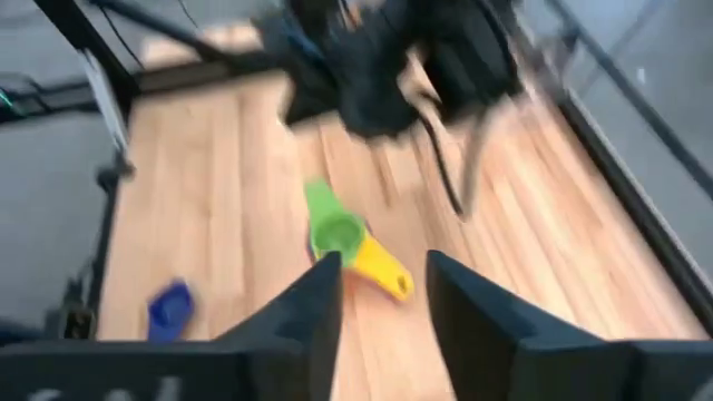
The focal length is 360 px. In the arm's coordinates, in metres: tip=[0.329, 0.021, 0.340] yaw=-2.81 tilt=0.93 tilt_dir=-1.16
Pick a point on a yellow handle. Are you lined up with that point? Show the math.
Yellow handle: pixel (384, 273)
Where the gripper would land if lowered straight down: (393, 388)
Offset right in the picture ≈ -0.004 m
Offset up in the picture ≈ 0.111 m
Picture right, in the arm's axes = (cos(yaw), sin(yaw)) = (cos(-2.81), sin(-2.81)) = (-0.946, -0.326)
Picture up, in the arm's axes = (-sin(yaw), cos(yaw)) = (0.326, -0.946)
Move = offset right · picture right + offset up · picture up = -0.004 · (-0.946, -0.326) + 0.111 · (0.326, -0.946) = (0.040, -0.104) m
New position = tip + move = (0.329, 0.021) + (0.040, -0.104) = (0.369, -0.083) m
Distance to move = √(0.040² + (-0.104)²) = 0.111 m
Lined up (within 0.02 m)? 0.111 ≥ 0.02, so no
